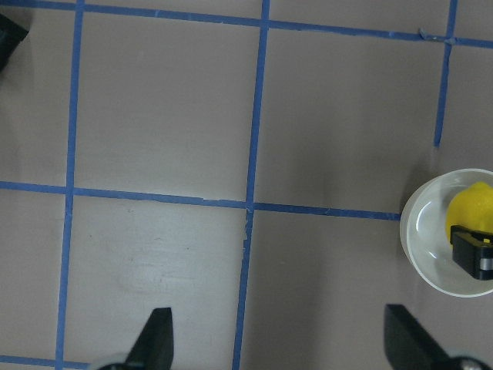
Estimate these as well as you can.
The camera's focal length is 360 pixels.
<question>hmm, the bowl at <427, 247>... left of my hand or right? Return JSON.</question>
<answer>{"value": "right"}</answer>
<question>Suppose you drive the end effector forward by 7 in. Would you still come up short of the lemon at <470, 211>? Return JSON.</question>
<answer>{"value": true}</answer>
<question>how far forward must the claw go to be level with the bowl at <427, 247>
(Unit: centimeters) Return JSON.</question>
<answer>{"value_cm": 31.5}</answer>
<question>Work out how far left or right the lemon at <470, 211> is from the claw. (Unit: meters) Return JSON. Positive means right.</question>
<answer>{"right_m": 0.227}</answer>
